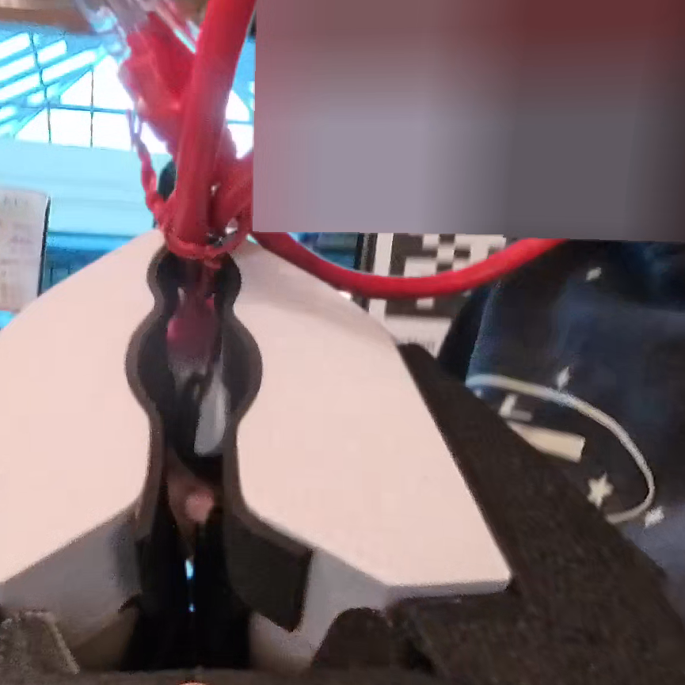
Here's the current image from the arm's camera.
(1) Please tell me the depth of the surface at (x=199, y=653) as seen from the camera. Answer in a sentence.
Solution: From the viewpoint of this photo, the surface at (x=199, y=653) is 19.2 cm away.
(2) Which is the more faraway one, the surface at (x=367, y=263) or the surface at (x=248, y=328)? Answer in a sentence.
Solution: Given the surface at (x=367, y=263) and the surface at (x=248, y=328), the farther one from the lens is the surface at (x=367, y=263).
(3) The surface at (x=49, y=306) or the surface at (x=37, y=218): which one is nearer the camera? Answer in a sentence.
Solution: Looking at the surface at (x=49, y=306) and the surface at (x=37, y=218), the camera sits closer to the surface at (x=49, y=306).
(4) the camera and the surface at (x=344, y=363) more than 5 cm apart? True or false?
Solution: True
(5) The surface at (x=344, y=363) from the surface at (x=367, y=263), distance? Answer in a sentence.
Solution: The estimated distance from the surface at (x=367, y=263) to the surface at (x=344, y=363) is 76.2 cm.
